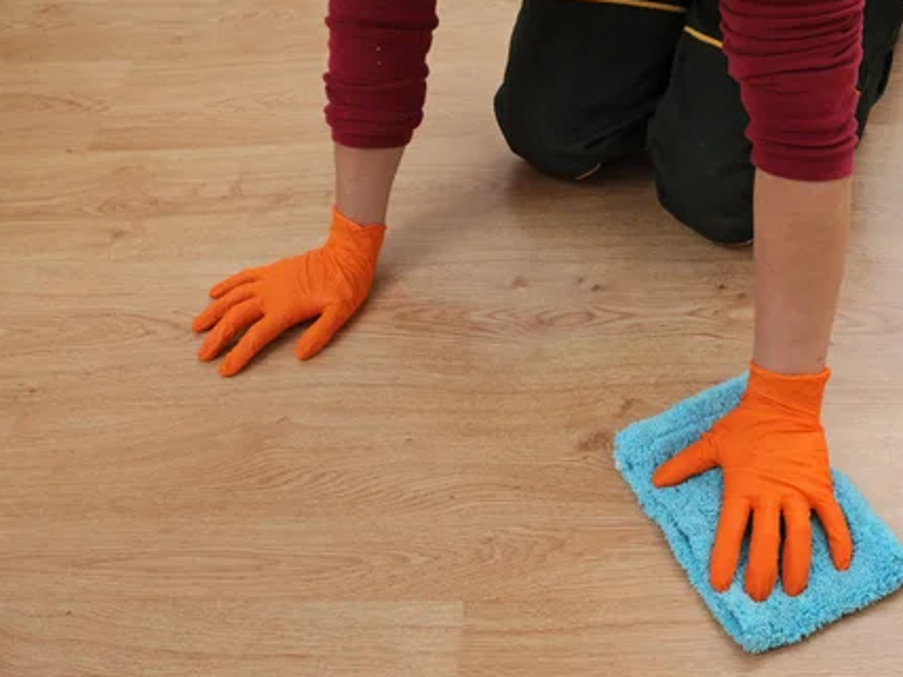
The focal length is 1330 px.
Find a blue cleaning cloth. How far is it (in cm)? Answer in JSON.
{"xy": [701, 526], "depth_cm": 113.1}
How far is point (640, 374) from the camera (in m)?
1.265
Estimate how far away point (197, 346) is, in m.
1.308
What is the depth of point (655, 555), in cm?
113.3
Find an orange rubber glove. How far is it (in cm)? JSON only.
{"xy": [769, 481], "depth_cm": 112.2}
